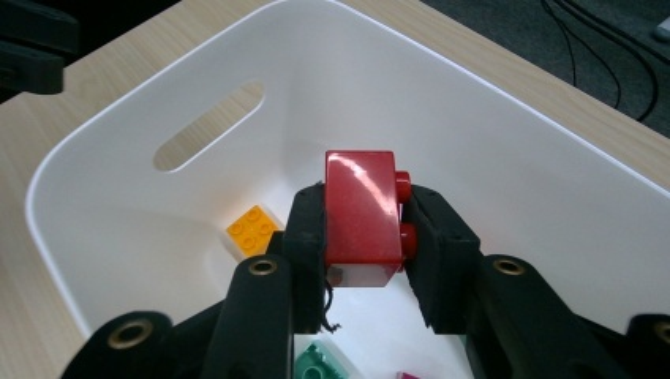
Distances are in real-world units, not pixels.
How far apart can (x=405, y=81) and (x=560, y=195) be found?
9.8cm

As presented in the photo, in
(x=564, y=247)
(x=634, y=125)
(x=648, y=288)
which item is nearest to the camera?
(x=648, y=288)

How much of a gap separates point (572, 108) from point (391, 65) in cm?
23.3

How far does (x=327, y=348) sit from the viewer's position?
241mm

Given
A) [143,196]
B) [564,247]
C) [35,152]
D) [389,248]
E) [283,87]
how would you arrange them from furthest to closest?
[35,152] > [283,87] > [143,196] > [564,247] > [389,248]

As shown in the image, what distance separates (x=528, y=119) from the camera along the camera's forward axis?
15.1 cm

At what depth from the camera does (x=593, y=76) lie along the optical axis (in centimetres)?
119.5

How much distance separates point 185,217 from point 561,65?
1.42 metres

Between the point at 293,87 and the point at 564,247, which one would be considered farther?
the point at 293,87

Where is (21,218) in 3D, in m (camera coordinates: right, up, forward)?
(-0.283, -0.027, 0.308)

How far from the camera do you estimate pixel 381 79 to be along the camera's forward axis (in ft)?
0.67

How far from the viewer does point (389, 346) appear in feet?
0.79

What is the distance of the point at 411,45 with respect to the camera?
0.560 ft

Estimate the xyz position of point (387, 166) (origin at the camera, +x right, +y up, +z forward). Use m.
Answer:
(0.015, 0.006, 0.099)

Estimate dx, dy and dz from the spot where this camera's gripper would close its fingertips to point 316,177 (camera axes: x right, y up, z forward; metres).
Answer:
(-0.024, 0.017, 0.190)

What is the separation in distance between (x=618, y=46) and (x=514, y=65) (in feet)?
4.27

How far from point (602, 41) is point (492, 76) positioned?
4.306ft

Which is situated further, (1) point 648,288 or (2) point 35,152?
(2) point 35,152

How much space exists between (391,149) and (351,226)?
0.17 meters

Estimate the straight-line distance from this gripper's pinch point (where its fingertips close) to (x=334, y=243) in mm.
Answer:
26

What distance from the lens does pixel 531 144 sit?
15.9 centimetres

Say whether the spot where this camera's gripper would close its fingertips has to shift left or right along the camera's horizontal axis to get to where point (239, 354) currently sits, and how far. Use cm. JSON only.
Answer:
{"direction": "left", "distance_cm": 2.2}

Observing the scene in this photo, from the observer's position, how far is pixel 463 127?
18.5 cm

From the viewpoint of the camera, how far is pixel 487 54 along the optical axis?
1.172 ft

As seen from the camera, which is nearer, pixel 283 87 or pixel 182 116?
pixel 182 116

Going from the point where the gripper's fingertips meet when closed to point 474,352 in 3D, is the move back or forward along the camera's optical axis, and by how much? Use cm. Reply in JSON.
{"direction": "back", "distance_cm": 4.1}

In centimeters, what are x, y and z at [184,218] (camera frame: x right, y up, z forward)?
(-10.8, -2.1, 24.7)
